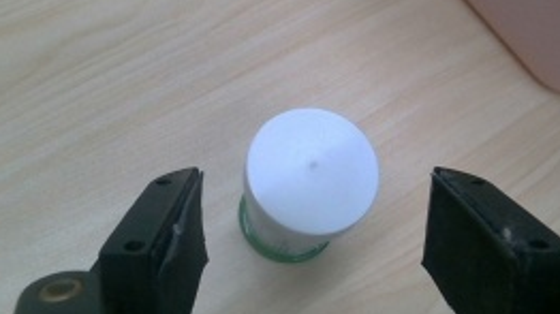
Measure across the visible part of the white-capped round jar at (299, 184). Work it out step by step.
Real size ≈ 3.9 cm
Endpoints: (244, 178), (378, 193)
Apparent size = √((378 − 244)² + (193 − 178)²) = 135 px
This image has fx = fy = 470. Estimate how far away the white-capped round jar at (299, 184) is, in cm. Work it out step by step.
Depth = focal length × real size / apparent size = 470 × 3.9 / 135 = 13.6 cm
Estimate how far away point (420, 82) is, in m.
0.21
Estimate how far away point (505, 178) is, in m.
0.20
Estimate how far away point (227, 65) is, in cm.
20.5
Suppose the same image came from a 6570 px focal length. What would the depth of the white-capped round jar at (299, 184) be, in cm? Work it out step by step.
Depth = focal length × real size / apparent size = 6570 × 3.9 / 135 = 189.8 cm
